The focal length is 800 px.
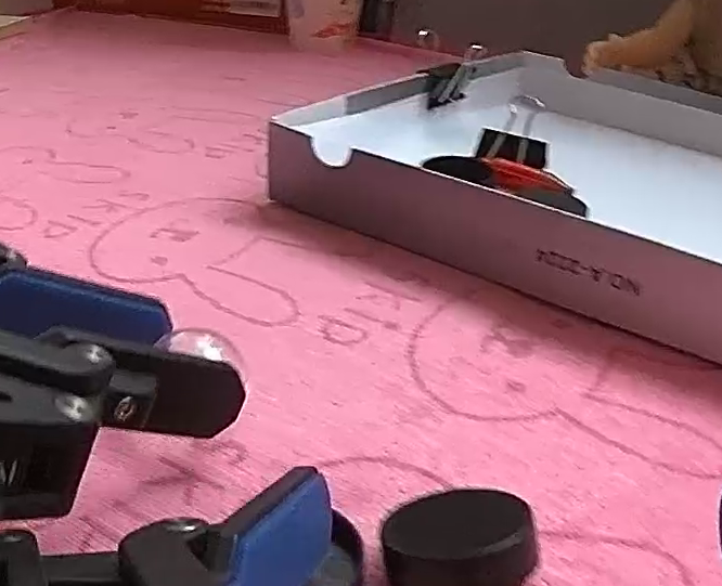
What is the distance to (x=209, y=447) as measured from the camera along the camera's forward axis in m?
0.208

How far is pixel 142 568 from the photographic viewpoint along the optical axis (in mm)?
85

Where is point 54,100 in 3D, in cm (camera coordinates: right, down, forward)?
(-20.5, -12.3, 49.5)

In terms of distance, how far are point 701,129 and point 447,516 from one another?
34.7cm

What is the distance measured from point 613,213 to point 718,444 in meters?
0.161

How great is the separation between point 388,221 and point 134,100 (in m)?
0.259

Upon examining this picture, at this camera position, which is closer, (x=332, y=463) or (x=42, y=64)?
(x=332, y=463)

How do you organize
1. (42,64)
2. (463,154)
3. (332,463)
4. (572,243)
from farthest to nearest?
(42,64)
(463,154)
(572,243)
(332,463)

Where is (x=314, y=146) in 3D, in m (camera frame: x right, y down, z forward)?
(-0.019, -0.057, 0.316)

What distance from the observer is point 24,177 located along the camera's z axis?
1.230 feet

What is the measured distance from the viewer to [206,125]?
1.456 ft

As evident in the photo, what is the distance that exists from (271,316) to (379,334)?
37 millimetres

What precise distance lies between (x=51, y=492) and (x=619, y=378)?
0.175 meters

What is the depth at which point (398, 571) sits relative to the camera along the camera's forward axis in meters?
0.157

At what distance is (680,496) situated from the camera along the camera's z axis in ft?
0.625

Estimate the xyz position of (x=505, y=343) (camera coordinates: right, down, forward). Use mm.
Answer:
(46, 16, 254)

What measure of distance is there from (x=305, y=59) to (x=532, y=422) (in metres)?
0.436

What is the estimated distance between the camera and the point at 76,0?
845 mm

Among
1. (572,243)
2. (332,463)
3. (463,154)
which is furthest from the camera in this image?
(463,154)

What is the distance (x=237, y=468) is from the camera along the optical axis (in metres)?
0.201

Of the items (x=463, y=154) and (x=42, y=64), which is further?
(x=42, y=64)

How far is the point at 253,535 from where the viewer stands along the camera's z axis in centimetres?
10.7

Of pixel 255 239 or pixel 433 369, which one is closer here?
pixel 433 369
